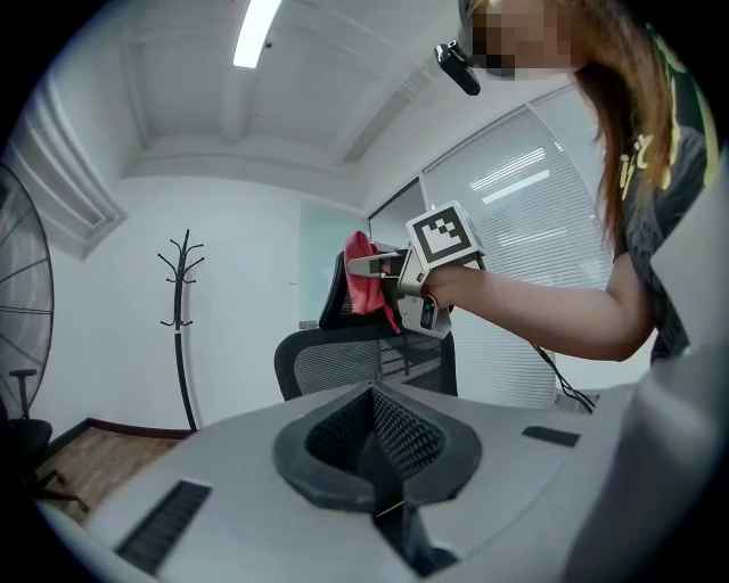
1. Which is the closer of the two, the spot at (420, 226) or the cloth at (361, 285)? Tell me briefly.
Closer: the spot at (420, 226)
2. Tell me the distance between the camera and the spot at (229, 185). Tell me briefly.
52.6in.
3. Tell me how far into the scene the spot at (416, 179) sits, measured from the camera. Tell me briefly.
About 59.7in from the camera.
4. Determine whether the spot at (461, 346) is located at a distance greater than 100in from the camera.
no
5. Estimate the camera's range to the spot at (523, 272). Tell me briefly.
The spot at (523, 272) sits about 32.9in away.
